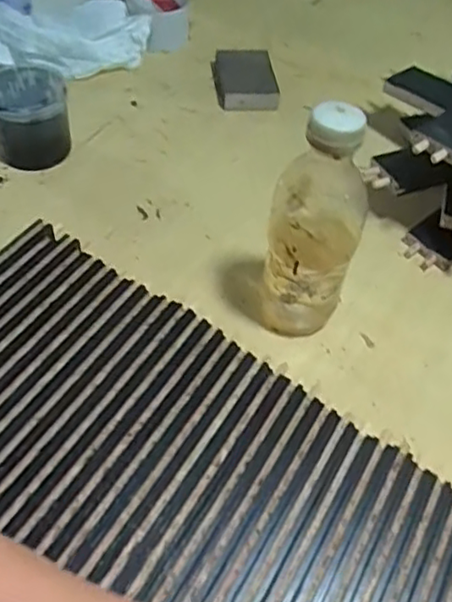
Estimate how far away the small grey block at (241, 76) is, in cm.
81.8
